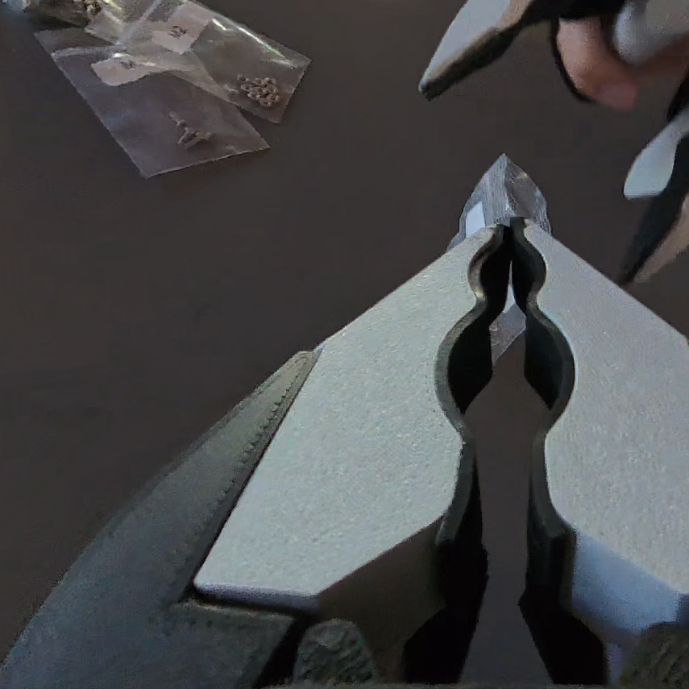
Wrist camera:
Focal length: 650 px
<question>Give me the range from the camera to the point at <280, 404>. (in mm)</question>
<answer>93</answer>
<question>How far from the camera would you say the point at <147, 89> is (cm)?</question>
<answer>22</answer>
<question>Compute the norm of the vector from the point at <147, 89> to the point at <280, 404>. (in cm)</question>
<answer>17</answer>
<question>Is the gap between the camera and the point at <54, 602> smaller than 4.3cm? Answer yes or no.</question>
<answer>No</answer>
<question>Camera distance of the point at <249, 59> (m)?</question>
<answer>0.24</answer>
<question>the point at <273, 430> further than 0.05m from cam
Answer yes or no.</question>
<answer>Yes</answer>
